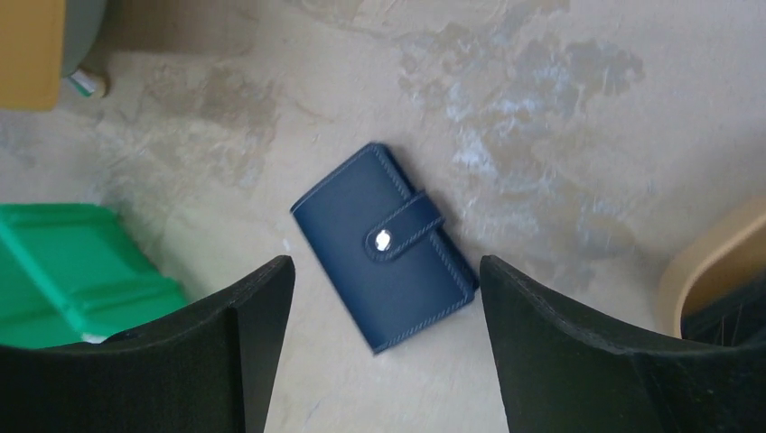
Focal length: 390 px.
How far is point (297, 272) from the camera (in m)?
0.27
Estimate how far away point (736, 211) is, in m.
0.17
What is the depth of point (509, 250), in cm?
21.4
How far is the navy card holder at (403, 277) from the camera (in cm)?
22.0
